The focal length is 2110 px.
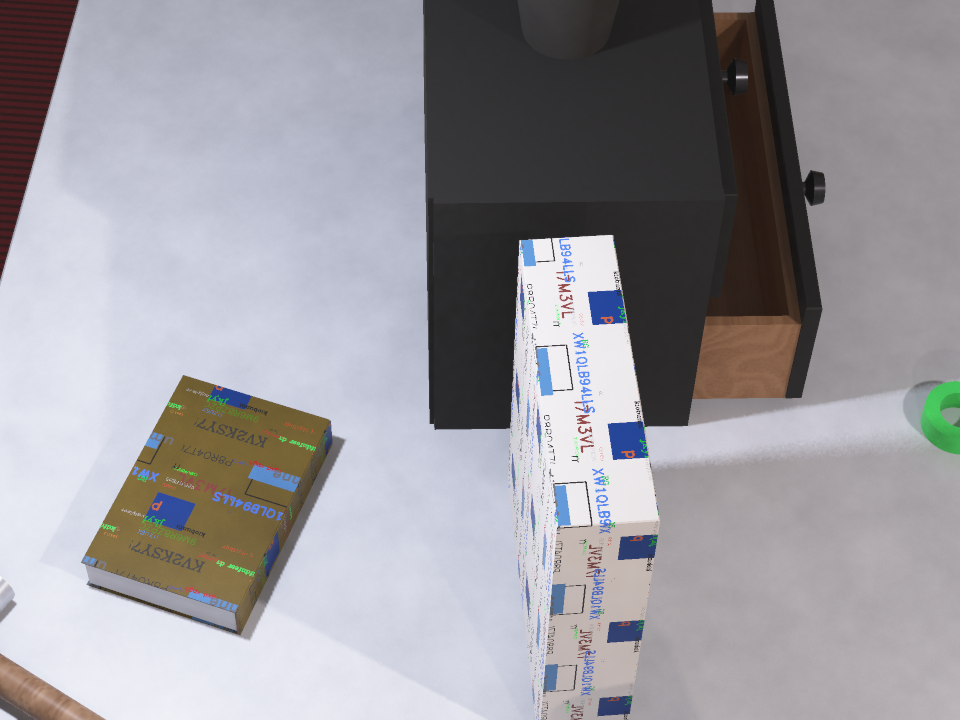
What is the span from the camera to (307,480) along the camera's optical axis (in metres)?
1.53

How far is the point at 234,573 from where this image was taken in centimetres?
146.5

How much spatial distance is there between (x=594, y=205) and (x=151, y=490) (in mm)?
386

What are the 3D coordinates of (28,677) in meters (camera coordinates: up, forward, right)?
(-0.214, 1.423, -0.304)

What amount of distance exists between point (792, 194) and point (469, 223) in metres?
0.30

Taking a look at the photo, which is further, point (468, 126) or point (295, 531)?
point (295, 531)

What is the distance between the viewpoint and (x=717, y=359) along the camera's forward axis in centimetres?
154.7

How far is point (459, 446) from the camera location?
1.57 meters

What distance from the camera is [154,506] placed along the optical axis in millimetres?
1497

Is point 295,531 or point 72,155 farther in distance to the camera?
point 72,155

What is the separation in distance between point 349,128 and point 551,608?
61.0 centimetres

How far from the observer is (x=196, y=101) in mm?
1774

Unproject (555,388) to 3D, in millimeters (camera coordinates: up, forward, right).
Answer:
(-17, 1260, 45)

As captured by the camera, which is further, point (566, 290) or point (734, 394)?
point (734, 394)

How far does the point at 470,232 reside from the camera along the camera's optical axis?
1395 millimetres

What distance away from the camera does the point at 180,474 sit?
1514mm

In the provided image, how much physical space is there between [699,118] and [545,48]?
0.386 feet

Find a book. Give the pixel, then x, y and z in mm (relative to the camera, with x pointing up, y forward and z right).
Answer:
[209, 504], at (-103, 1499, -192)
